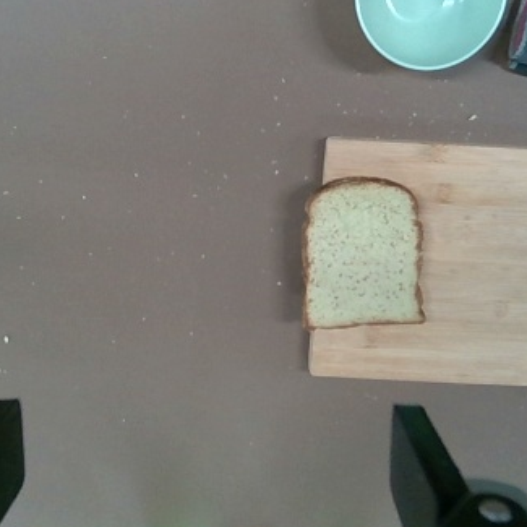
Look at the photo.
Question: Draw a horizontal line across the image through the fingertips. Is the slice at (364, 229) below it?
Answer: No

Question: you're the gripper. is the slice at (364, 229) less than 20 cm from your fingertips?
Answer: No

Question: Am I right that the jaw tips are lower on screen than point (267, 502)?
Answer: No

